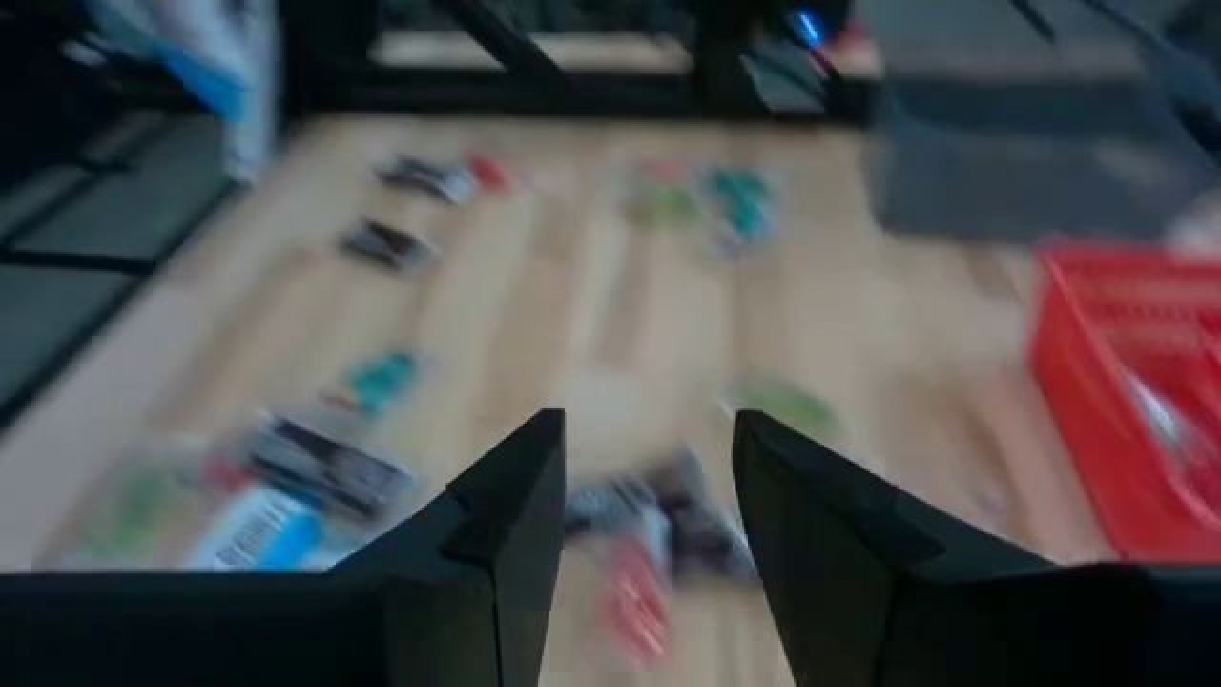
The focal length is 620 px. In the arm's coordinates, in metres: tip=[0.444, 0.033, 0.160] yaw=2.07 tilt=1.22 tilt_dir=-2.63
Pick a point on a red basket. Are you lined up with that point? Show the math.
Red basket: pixel (1130, 313)
Going straight down, the gripper lands: below the image
Gap right in the image ~ 0.252 m
Gap up in the image ~ 0.176 m
Image right, in the arm's axes = (cos(yaw), sin(yaw)) = (cos(2.07), sin(2.07)) = (-0.479, 0.878)
Image up, in the arm's axes = (-sin(yaw), cos(yaw)) = (-0.878, -0.479)
Move = gap right * image right + gap up * image up = 0.252 * (-0.479, 0.878) + 0.176 * (-0.878, -0.479) = (-0.275, 0.137) m
Goal = tip + move = (0.444, 0.033) + (-0.275, 0.137) = (0.169, 0.170) m
Length of the move = sqrt((-0.275)**2 + 0.137**2) = 0.307 m
Lined up (within 0.02 m)? 0.307 >= 0.02, so no
